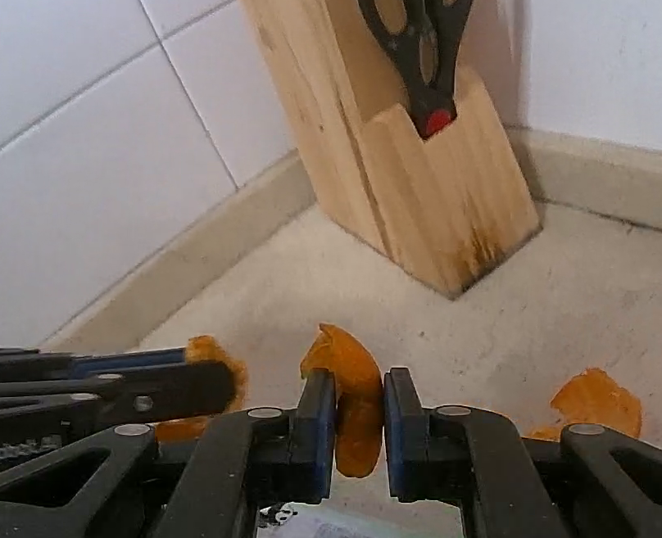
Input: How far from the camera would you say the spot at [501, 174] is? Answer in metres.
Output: About 0.323m.
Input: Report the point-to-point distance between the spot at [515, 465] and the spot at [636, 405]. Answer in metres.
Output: Looks like 0.167m.
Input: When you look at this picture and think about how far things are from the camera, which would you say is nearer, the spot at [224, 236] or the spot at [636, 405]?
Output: The spot at [636, 405] sits closer.
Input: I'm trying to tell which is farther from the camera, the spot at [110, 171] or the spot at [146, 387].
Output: The spot at [110, 171], by depth.
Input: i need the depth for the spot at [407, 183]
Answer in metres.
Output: It's roughly 0.304m from the lens.
